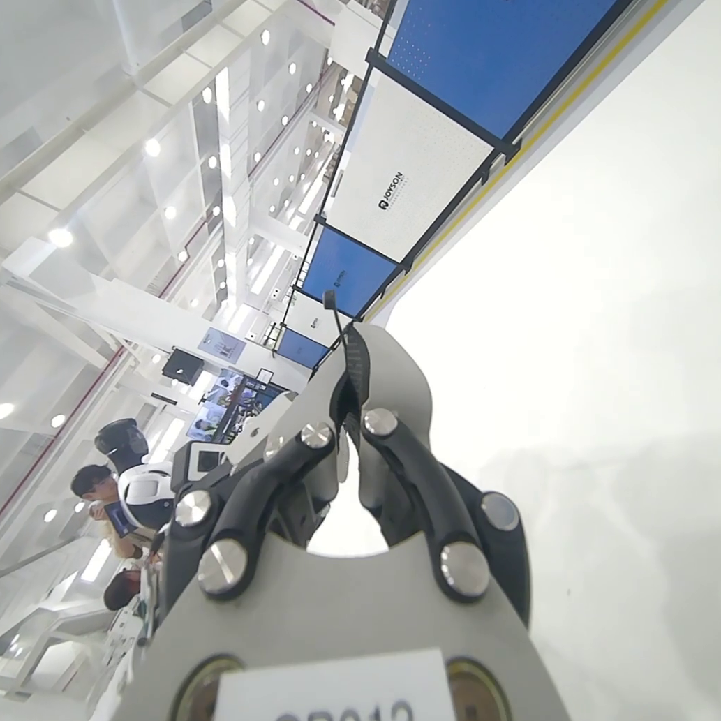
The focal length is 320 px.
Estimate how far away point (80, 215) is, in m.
4.049
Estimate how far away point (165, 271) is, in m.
5.655
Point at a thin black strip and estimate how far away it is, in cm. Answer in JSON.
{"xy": [375, 62], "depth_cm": 193.7}
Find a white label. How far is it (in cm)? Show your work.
Position in the image: (397, 694)
Edges: (218, 693), (449, 693)
Apparent size = 449 - 218 = 231 px
Actual size ≈ 3.5 cm
Distance = focal length × actual size / apparent size = 320 × 3.5 / 231 = 4.8 cm
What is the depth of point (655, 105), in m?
0.249
